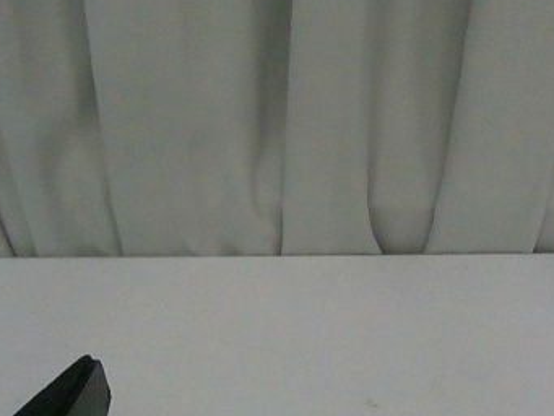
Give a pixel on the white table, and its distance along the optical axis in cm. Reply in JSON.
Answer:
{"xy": [286, 372], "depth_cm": 47.1}

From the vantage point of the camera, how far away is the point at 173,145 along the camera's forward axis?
1.683ft

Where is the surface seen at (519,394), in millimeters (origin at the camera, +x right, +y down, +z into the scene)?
(169, 130, 447)

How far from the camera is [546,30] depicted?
45.0 cm

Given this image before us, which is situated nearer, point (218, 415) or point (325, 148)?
point (218, 415)

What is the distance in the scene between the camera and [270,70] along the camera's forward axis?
493 millimetres

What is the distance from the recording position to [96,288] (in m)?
0.563

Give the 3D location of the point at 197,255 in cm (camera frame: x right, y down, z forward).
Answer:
(-7.4, 4.5, 60.1)

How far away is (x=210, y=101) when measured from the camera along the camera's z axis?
49.4 centimetres

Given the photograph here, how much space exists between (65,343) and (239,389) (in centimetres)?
14.6

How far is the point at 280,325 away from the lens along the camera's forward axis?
0.516 metres

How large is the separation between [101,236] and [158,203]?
7.5 cm

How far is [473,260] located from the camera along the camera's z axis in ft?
1.929

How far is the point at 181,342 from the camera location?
0.501 metres

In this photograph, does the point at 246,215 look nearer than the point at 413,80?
No

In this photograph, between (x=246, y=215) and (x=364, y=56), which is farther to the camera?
(x=246, y=215)

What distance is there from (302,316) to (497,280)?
17.8 centimetres

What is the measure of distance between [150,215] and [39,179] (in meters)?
0.096
